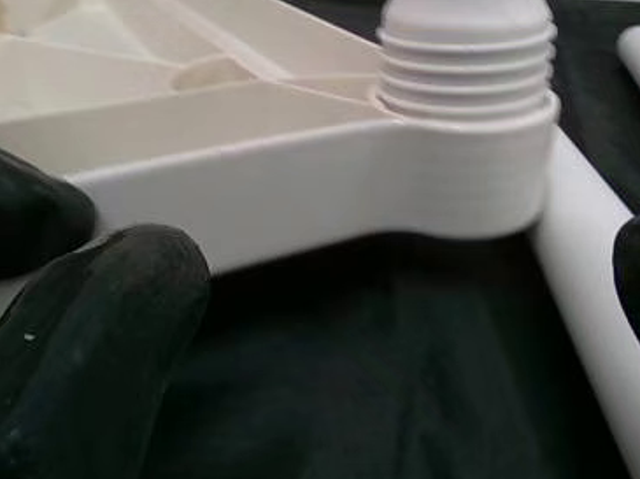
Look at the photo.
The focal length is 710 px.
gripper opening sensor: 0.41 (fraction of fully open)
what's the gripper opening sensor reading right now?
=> 0.41 of fully open
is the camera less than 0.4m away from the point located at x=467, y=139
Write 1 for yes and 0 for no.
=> 1
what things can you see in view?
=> there's a white plastic frame-like part, a ribbed white piece at its corner, a smooth white bar, black fingertips and a dark surface.
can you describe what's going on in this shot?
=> a close-up shows a white plastic part with a ribbed, rounded piece at its corner and thin walls inside it. a smooth white bar slants down on the right, and dark fingertips poke in from the edges. the background is dark and a bit blurry.
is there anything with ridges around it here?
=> yes, the rounded white piece near the top has ridges running around it.
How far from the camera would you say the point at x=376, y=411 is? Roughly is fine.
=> 0.15m.
